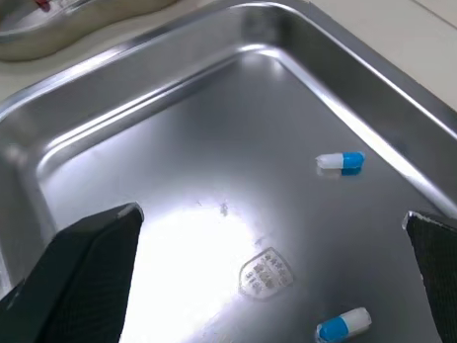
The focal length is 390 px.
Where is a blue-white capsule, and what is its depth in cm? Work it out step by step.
Position in the image: (354, 322)
Edge pixels: (316, 339), (369, 315)
Size in pixels = sqrt((369 - 316)^2 + (339 - 315)^2) = 58 px
Physical size ≈ 2.4 cm
Distance from the camera = focal length * physical size / size in pixels = 390 * 2.4 / 58 = 16.1 cm
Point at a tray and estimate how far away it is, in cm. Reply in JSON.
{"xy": [25, 6], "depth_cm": 30.8}
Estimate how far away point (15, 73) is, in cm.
26.7
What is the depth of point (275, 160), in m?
0.206
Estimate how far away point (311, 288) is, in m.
0.169
